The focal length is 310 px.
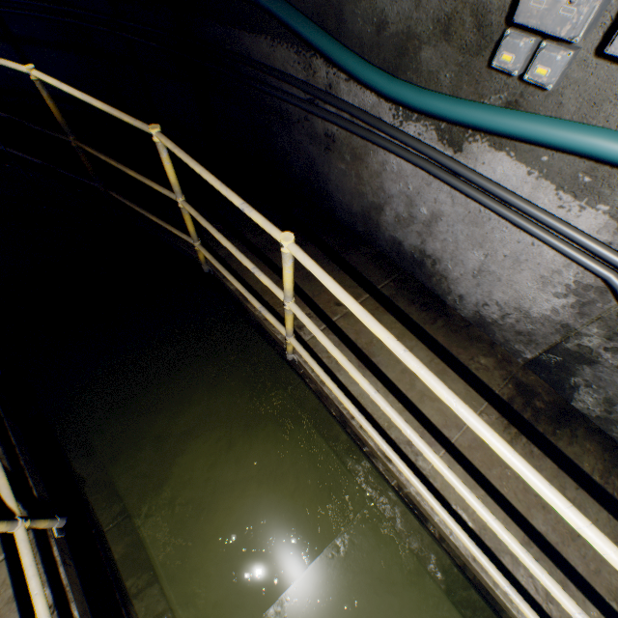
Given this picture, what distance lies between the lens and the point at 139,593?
231 centimetres

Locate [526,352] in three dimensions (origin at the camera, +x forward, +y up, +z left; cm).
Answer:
(241, -34, -170)

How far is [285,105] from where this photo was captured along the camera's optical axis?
283 cm

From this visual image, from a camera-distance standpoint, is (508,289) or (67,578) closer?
(67,578)

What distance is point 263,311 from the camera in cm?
236

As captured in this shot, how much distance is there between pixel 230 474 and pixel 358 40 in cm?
358

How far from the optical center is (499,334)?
2.52 m

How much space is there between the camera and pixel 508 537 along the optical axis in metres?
1.27

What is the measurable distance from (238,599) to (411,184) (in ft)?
11.5

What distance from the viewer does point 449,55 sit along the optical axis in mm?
1718

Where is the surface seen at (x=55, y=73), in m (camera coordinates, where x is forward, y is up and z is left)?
(3.96, 3.01, 3.25)

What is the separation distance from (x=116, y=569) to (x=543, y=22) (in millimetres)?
4094

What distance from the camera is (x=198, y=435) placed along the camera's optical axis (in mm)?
3041

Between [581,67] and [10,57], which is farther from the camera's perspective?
[10,57]

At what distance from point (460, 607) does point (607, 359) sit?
2120 mm

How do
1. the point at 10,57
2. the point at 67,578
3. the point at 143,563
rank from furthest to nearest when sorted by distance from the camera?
the point at 10,57 > the point at 143,563 > the point at 67,578

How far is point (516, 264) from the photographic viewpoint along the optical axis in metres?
2.10

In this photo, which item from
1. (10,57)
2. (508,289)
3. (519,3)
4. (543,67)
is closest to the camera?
(519,3)

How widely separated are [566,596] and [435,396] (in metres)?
1.23

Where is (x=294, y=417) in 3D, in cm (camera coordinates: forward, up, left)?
(317, -111, 14)

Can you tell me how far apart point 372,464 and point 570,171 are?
256 centimetres

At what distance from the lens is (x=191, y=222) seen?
2502 mm

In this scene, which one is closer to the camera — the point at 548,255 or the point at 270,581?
the point at 548,255
